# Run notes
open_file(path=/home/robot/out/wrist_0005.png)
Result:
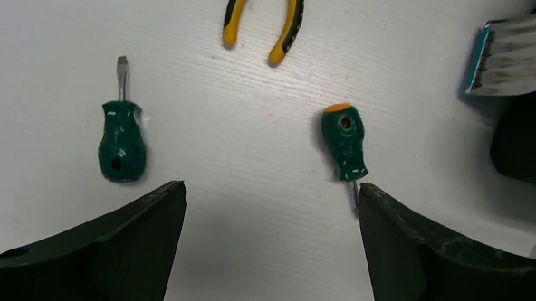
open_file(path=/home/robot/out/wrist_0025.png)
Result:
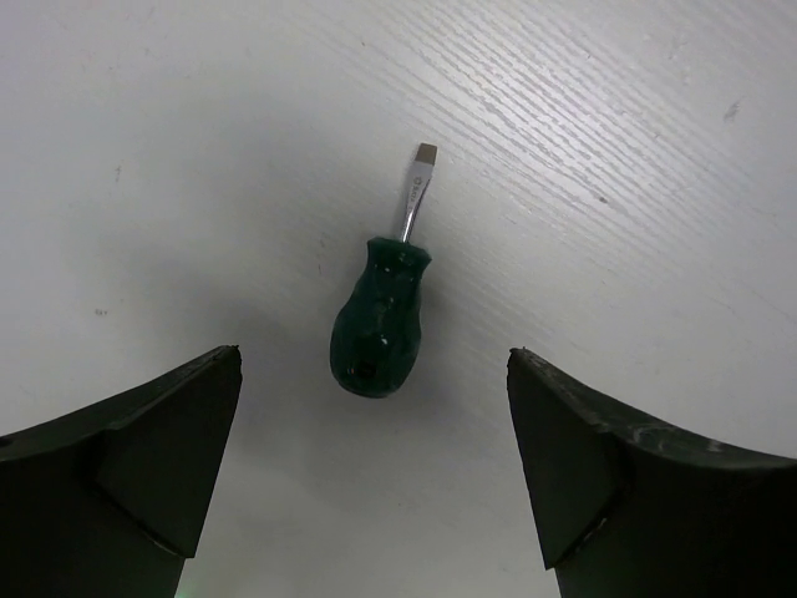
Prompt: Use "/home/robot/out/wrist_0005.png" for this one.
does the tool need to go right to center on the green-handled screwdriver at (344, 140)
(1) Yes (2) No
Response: 1

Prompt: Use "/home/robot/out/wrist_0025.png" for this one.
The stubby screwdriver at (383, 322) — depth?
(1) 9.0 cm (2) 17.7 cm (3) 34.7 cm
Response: 2

